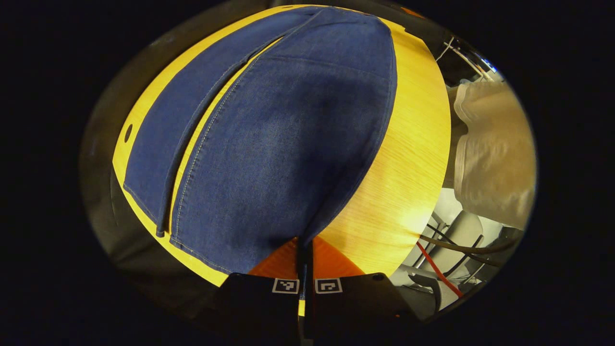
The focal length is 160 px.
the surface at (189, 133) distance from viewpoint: 5.6in
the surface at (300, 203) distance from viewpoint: 5.1in
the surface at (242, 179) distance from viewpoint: 5.2in
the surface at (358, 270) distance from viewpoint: 3.0in
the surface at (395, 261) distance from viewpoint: 5.1in
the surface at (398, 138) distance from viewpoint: 5.4in
